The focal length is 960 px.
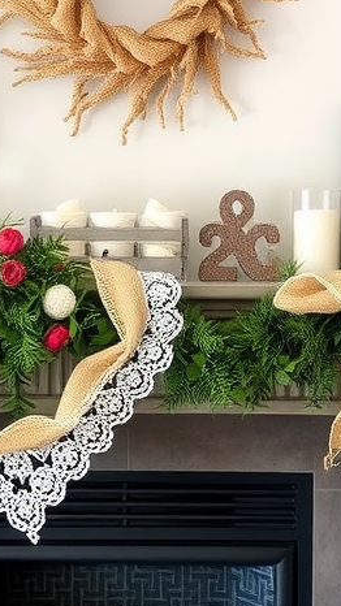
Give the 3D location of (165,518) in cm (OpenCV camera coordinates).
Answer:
(-1, 42, 192)

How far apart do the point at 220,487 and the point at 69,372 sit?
408 mm

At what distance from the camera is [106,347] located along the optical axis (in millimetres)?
1677

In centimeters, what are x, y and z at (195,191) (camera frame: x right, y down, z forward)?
(5, -22, 192)

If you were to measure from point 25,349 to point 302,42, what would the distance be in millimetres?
840

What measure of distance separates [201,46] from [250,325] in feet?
1.89

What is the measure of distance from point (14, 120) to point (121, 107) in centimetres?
21

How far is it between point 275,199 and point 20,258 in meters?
0.57

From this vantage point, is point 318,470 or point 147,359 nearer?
point 147,359

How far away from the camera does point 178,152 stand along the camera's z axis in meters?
1.91

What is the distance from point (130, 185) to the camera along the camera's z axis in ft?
6.25

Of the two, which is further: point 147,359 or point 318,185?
point 318,185

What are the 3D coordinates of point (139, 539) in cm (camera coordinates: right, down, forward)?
(-6, 46, 191)

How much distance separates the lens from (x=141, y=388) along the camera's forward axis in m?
1.61

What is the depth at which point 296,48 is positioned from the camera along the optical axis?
1906mm

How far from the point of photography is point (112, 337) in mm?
1644

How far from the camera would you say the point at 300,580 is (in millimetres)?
1945

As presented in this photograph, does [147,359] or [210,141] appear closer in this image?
[147,359]

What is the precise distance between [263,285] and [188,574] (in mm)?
705

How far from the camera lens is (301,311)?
1.60 m

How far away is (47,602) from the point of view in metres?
2.06
